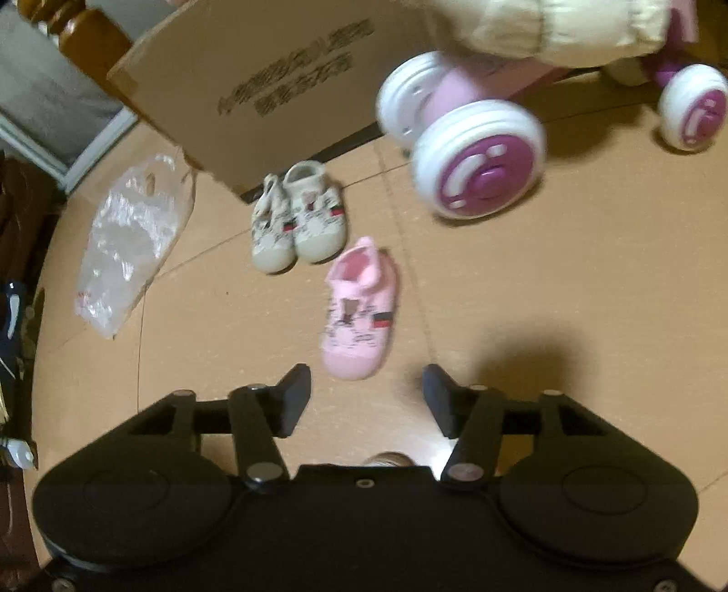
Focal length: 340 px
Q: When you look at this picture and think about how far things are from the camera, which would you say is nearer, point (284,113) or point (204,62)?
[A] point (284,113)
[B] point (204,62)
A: B
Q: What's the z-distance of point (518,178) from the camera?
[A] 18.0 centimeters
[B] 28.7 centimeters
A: B
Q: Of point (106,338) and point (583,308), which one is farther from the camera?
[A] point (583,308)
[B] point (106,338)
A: B
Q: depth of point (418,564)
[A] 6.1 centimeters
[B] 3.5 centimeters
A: B
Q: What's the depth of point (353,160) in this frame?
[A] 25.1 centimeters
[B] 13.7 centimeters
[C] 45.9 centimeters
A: C
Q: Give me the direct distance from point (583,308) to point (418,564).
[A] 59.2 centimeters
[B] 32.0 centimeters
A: B
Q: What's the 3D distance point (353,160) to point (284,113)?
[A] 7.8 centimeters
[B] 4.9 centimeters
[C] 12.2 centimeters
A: C
